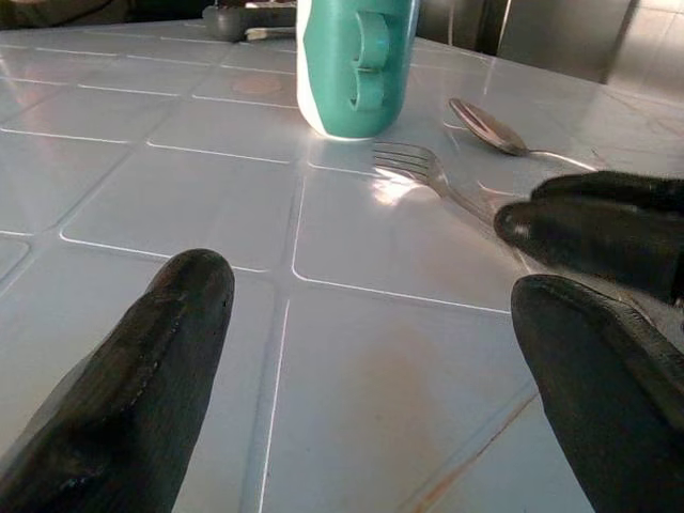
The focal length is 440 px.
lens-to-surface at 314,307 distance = 171 mm
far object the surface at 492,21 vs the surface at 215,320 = the surface at 492,21
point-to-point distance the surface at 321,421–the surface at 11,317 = 123 mm
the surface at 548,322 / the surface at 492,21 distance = 933 mm
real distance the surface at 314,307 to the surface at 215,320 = 86 mm
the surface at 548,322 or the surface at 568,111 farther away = the surface at 568,111
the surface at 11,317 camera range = 159 mm
